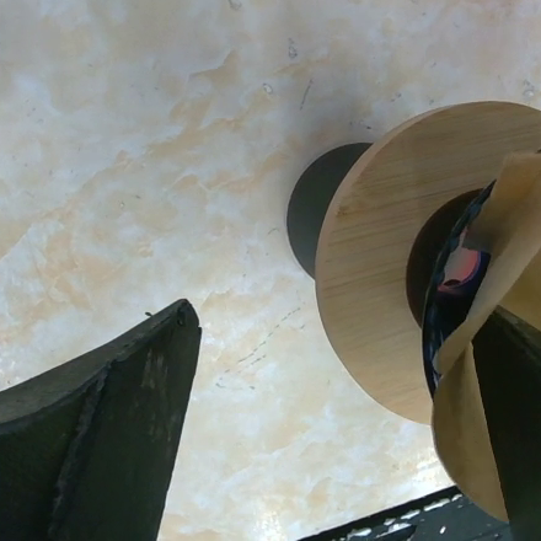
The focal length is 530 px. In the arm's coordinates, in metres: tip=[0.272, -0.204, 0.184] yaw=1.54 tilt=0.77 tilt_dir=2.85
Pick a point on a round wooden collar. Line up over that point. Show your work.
Round wooden collar: at (435, 159)
Where the gripper would land: (314, 294)
Offset right in the picture ≈ 0.041 m
Offset up in the picture ≈ 0.044 m
Picture right, in the arm's axes = (cos(yaw), sin(yaw)) = (cos(1.54), sin(1.54)) = (0.031, 1.000)
Picture up, in the arm's axes = (-sin(yaw), cos(yaw)) = (-1.000, 0.031)
Move = offset right · picture right + offset up · picture up = 0.041 · (0.031, 1.000) + 0.044 · (-1.000, 0.031) = (-0.043, 0.042) m
Goal = tip + move = (0.272, -0.204) + (-0.043, 0.042) = (0.229, -0.162) m
Distance to move = √((-0.043)² + 0.042²) = 0.060 m
Lined up before the move (within 0.02 m)? 0.060 ≥ 0.02, so no
